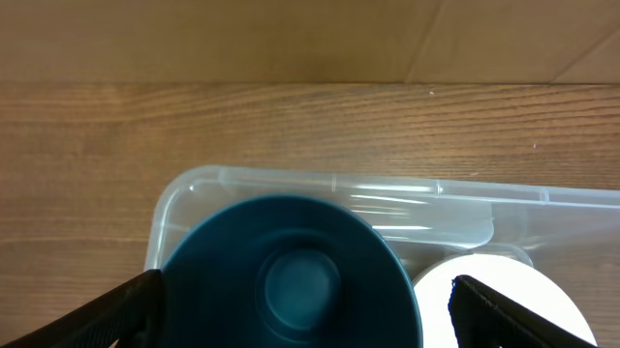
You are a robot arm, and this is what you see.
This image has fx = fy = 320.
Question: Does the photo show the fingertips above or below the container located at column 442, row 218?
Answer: In the photo, the fingertips are below the container located at column 442, row 218.

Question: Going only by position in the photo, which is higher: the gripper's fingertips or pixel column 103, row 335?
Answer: In the photo, the gripper's fingertips appear higher than pixel column 103, row 335.

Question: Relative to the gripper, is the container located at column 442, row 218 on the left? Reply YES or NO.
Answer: NO

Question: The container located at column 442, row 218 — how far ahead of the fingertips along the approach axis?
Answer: Something like 0.074 m.

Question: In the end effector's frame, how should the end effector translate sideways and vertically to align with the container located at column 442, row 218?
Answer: The gripper should go 0.073 m right and 0.026 m down.

